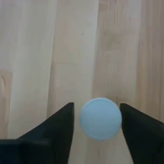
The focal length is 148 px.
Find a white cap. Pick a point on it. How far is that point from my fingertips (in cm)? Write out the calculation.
Where the fingertips would meet: pixel (97, 109), depth ≈ 11.0 cm
White cap: pixel (100, 119), depth ≈ 9.4 cm
Forward = object depth − fingertip depth = 9.4 − 11.0 = -1.6 cm
Right of the fingertips ≈ 0.1 cm
Down from the fingertips ≈ 0.4 cm
Straight-line distance = √(forward² + right² + down²) = √((-1.6)² + 0.1² + 0.4²) = 1.7 cm
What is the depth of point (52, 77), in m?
0.158
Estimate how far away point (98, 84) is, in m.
0.152
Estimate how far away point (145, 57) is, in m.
0.147
